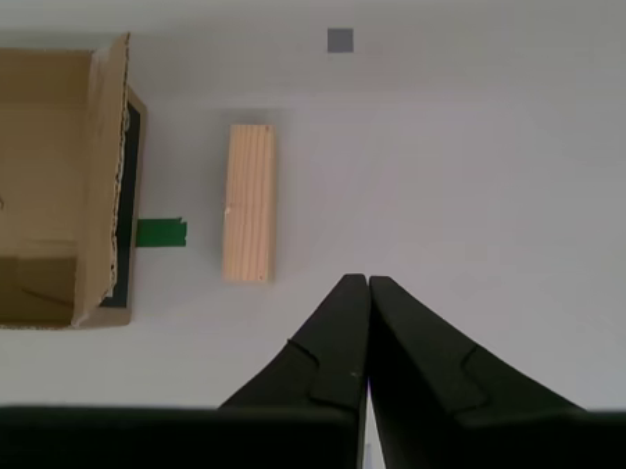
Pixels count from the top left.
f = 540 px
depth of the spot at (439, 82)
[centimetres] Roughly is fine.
around 50 cm
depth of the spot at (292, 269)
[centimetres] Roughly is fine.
around 47 cm
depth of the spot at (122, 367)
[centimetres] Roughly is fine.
around 46 cm
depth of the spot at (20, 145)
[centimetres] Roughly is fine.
around 48 cm
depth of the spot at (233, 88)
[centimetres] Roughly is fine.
around 50 cm
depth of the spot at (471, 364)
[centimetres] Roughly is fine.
around 7 cm
